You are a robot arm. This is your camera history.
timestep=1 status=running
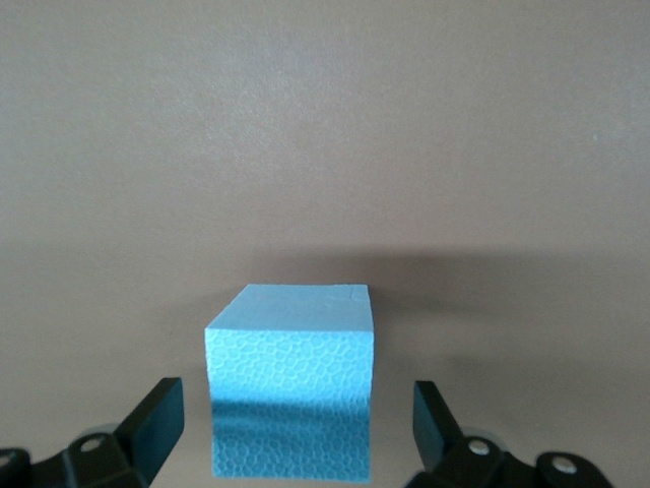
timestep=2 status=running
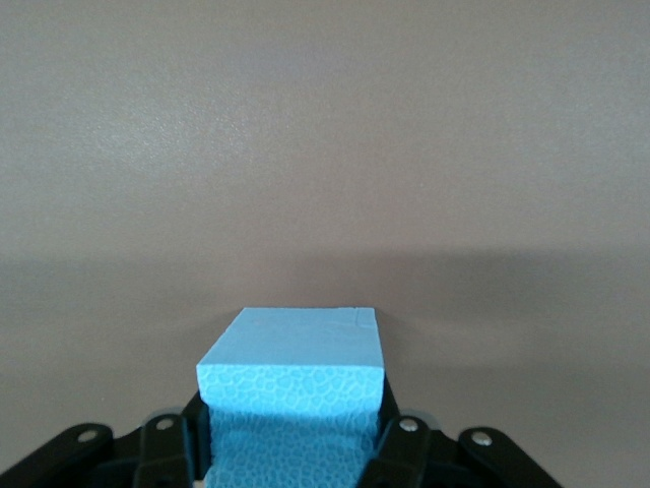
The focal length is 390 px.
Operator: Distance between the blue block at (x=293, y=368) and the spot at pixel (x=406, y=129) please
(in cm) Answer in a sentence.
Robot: The estimated distance from the spot at pixel (x=406, y=129) to the blue block at (x=293, y=368) is 11.0 cm.
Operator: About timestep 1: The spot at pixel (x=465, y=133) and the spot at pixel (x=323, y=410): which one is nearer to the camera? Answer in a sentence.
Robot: From the camera's viewpoint, the closer of the spot at pixel (x=465, y=133) and the spot at pixel (x=323, y=410) is the spot at pixel (x=323, y=410).
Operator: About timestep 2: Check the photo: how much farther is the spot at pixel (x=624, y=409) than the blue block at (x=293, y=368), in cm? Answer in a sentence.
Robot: The spot at pixel (x=624, y=409) is more remote from the camera than the blue block at (x=293, y=368) by 5.9 cm.
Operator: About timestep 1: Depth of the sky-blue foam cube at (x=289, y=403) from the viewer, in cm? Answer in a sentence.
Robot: Relative to the camera, the sky-blue foam cube at (x=289, y=403) sits at a depth of 13.6 cm.
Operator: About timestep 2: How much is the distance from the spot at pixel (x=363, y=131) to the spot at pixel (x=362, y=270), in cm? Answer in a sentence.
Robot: Taking depth into account, the spot at pixel (x=363, y=131) and the spot at pixel (x=362, y=270) are 6.1 cm apart.
